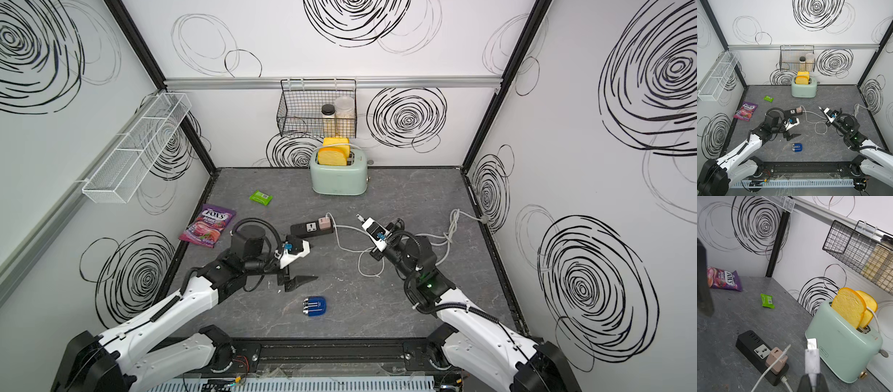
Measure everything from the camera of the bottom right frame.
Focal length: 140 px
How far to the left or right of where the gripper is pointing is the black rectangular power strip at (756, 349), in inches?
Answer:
6.0 in left, more or less.
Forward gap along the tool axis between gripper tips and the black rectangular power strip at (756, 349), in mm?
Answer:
Around 211 mm to go.
